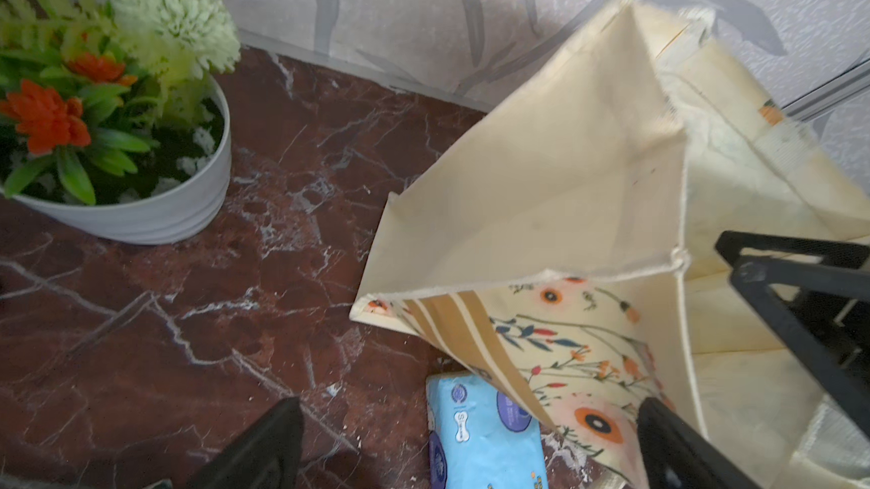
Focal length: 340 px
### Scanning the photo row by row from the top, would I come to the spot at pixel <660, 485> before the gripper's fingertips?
No.

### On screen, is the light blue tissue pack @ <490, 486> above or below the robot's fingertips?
Below.

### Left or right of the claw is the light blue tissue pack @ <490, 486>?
Right.

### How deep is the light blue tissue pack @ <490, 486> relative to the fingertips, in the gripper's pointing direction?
Approximately 4.1 inches.

